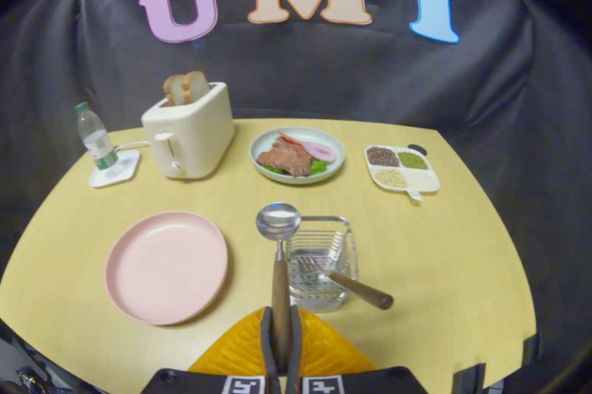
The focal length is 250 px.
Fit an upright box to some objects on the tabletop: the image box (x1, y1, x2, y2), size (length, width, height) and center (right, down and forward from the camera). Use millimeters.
1. pink plate: [105, 212, 228, 325], [217, 204, 24], [-209, 118, 335] mm

